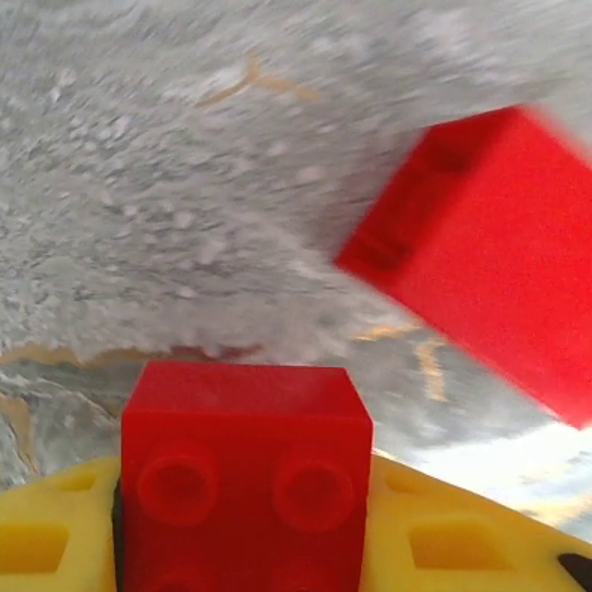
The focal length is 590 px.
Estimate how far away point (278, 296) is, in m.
0.111
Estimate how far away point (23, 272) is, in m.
0.107
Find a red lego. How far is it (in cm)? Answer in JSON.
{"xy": [245, 459], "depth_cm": 7.4}
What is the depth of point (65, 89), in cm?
10.3
